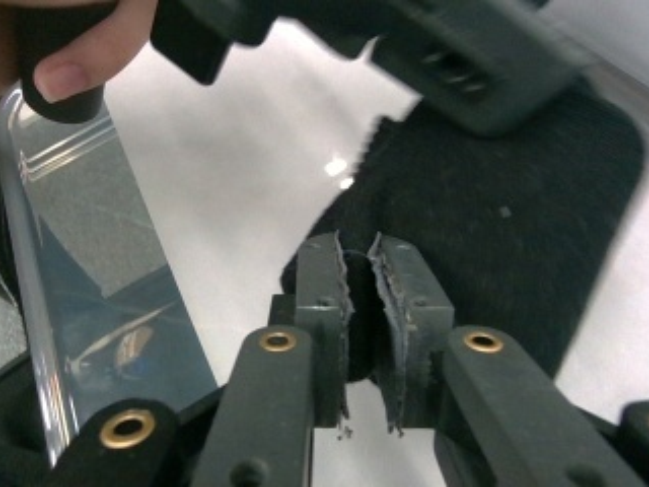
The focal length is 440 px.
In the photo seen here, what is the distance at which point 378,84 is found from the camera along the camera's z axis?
19.1 centimetres

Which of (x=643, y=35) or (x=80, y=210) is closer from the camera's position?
(x=643, y=35)

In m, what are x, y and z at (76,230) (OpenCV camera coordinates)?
(-0.102, -0.005, 0.178)

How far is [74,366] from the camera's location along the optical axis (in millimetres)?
149

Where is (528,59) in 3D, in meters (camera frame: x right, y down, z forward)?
(0.043, -0.038, 0.093)

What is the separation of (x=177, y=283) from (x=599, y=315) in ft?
0.454

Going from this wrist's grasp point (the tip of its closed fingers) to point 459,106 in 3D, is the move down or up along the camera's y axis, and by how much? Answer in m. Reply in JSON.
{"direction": "up", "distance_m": 0.040}

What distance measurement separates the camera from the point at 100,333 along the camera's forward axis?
0.154m

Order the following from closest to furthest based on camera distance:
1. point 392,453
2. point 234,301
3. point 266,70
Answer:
point 392,453
point 234,301
point 266,70

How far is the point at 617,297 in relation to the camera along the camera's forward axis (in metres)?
0.133

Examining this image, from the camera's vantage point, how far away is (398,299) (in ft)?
0.260

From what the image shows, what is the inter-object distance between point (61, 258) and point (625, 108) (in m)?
0.222

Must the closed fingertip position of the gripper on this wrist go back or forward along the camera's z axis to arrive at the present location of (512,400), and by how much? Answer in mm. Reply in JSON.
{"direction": "back", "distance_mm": 57}

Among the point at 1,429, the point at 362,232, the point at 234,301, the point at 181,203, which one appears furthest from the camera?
the point at 1,429

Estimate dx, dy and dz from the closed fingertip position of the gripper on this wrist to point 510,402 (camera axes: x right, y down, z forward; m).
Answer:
(0.016, 0.011, -0.057)

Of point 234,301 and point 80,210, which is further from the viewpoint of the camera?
point 80,210

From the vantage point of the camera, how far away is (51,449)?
12.3 centimetres

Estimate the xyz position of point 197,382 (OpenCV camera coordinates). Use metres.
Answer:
(-0.041, 0.044, 0.140)

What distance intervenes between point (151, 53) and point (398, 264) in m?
0.202

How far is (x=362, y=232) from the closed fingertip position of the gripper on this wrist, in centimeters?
1.5

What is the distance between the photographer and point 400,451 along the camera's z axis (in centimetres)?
12.3

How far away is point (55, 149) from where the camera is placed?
7.99 inches

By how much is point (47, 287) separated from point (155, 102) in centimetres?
9.7

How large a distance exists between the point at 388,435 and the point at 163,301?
0.089 m

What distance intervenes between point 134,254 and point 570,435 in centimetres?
15.6

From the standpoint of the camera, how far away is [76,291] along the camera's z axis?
16.4 centimetres

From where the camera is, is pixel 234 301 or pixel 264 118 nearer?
pixel 234 301
